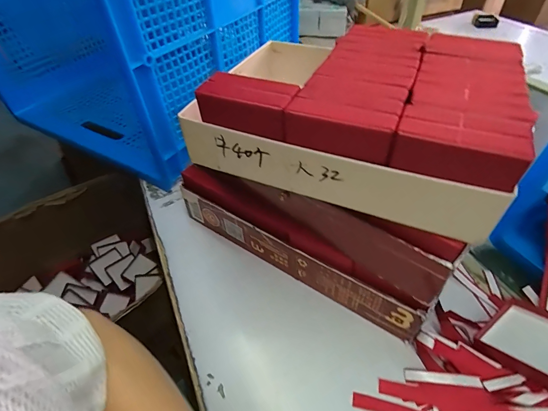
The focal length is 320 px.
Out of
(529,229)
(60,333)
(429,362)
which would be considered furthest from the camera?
(529,229)

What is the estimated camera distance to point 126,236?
1.14 m

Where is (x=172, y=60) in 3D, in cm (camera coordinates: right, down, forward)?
(-16.4, -23.5, 52.4)

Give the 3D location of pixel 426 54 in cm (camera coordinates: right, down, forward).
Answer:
(15.7, -15.5, 33.3)

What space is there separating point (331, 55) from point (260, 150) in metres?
0.13

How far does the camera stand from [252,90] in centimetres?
29.5

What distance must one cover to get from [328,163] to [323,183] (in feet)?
0.09

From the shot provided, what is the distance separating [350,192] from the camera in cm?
30.0

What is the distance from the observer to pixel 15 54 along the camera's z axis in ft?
4.94

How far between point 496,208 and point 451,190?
3.4cm

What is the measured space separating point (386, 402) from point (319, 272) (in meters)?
0.16

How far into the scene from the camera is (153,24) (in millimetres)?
476

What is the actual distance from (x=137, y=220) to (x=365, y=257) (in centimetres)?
95.7

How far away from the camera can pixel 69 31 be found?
51.77 inches

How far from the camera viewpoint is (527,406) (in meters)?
0.34

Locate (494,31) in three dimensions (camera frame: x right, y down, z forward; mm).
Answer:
(822, -646, 1203)

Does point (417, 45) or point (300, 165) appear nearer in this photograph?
point (300, 165)

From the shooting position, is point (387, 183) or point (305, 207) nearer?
point (387, 183)

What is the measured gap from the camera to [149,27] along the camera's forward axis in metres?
0.47

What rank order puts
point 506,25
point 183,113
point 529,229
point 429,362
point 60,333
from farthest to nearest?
point 506,25 > point 529,229 > point 429,362 > point 183,113 > point 60,333

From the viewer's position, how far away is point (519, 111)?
0.25 metres

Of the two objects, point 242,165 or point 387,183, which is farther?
point 242,165

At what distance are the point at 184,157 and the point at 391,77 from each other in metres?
0.41
